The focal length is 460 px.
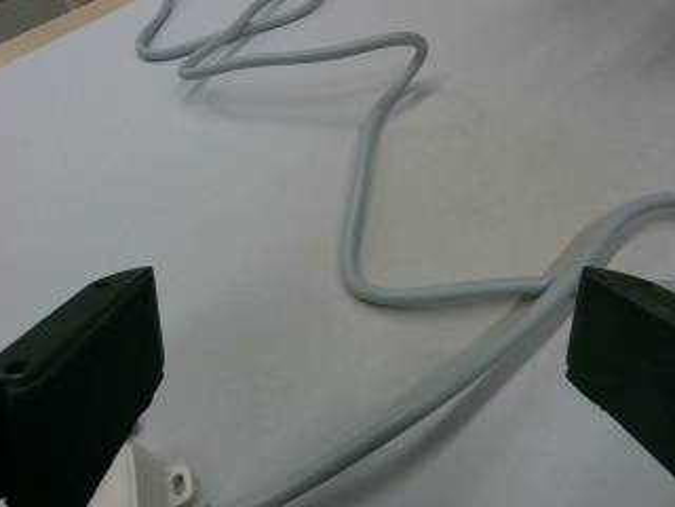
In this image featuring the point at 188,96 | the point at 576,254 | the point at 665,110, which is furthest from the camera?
the point at 188,96

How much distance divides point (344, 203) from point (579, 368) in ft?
0.52

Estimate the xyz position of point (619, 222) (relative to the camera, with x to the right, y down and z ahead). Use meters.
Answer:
(0.126, -0.014, 0.207)

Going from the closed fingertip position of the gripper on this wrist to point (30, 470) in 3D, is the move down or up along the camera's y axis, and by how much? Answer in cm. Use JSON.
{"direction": "down", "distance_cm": 2.1}

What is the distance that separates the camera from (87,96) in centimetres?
32.0

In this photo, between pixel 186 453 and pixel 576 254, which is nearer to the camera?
pixel 186 453

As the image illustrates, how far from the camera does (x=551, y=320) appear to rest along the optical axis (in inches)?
7.30

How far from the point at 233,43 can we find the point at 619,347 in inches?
13.39

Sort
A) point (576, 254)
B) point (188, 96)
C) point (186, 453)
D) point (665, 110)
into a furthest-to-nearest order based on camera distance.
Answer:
point (188, 96)
point (665, 110)
point (576, 254)
point (186, 453)

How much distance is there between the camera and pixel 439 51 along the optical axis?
0.31 meters

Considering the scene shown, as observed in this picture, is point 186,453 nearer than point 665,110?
Yes

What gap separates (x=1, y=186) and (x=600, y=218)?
1.086 ft

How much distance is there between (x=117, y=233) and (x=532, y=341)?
8.13 inches

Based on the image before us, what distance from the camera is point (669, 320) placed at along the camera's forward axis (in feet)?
0.23

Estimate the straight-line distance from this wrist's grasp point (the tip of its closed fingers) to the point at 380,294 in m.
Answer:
0.09

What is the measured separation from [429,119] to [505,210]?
3.08 inches

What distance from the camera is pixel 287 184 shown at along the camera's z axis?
0.813 ft

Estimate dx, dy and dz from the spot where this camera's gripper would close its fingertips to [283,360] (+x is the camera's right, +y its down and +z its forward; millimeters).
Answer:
(-30, 36, 74)

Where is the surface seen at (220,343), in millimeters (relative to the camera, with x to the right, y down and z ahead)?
(-50, 39, 196)

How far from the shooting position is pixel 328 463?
0.529ft

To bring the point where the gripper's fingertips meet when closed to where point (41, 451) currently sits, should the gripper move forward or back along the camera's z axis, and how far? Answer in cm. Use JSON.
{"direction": "back", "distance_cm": 5.4}

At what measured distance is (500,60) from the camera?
0.30m

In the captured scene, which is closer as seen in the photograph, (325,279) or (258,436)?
(258,436)

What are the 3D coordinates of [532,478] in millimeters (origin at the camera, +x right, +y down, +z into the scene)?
(65, 75, 153)

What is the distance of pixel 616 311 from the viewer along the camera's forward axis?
3.17 inches

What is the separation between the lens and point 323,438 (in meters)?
0.17

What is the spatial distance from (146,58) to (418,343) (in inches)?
11.77
